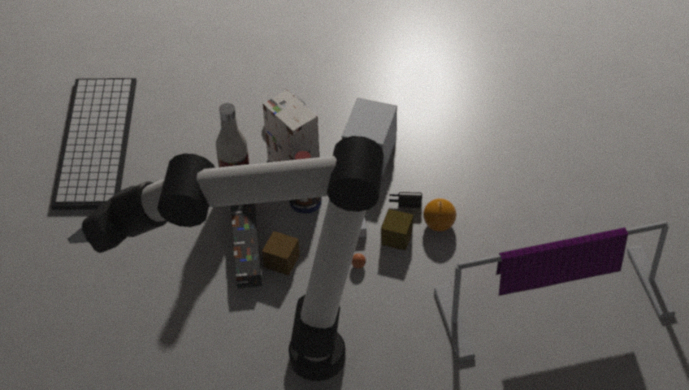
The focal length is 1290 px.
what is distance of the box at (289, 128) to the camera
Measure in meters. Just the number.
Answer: 2.45
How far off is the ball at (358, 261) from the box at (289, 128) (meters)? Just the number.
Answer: 0.28
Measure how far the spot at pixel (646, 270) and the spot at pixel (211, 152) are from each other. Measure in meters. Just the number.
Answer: 0.89
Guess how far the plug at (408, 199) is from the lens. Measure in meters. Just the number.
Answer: 2.50
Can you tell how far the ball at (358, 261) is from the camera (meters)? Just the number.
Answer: 2.41
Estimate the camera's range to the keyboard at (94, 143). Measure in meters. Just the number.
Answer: 2.64
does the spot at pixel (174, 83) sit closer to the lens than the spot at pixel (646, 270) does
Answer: No.
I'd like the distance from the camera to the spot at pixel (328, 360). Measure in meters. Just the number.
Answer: 2.26
